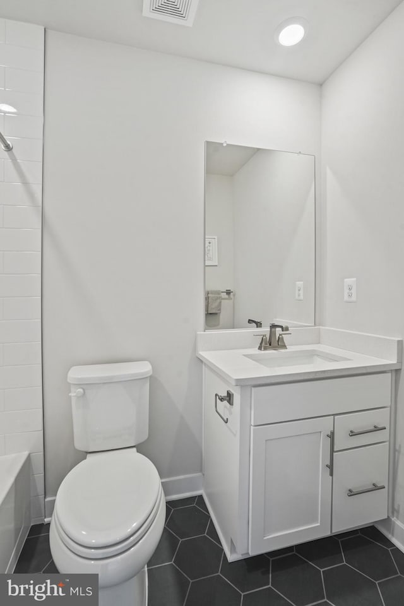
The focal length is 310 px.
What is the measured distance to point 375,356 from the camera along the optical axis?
1.54 meters

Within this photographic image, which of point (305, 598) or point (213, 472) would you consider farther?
point (213, 472)

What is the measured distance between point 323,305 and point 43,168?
5.70ft

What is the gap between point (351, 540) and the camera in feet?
4.78

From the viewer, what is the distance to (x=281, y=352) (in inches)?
67.2

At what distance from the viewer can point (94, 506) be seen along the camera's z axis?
1.03 metres

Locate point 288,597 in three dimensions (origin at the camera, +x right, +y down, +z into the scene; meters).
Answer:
(0.33, 1.11, 1.18)

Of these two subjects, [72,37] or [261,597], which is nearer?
[261,597]

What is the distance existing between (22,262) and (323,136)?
1873 mm

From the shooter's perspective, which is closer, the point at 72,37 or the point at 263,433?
the point at 263,433

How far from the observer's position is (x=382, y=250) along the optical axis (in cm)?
151

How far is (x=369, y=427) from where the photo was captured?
140 centimetres

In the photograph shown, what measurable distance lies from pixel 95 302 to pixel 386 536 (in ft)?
5.94

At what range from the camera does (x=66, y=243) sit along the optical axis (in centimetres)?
156

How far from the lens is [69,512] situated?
1.01 m

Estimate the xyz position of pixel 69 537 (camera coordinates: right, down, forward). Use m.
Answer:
(-0.40, 0.71, 0.94)

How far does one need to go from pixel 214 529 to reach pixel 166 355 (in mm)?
874

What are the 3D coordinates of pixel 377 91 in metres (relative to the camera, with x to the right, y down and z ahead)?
(0.86, -1.03, 1.52)

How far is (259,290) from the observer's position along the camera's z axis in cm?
185

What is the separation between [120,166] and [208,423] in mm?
1435

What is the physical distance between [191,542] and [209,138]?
6.72 ft
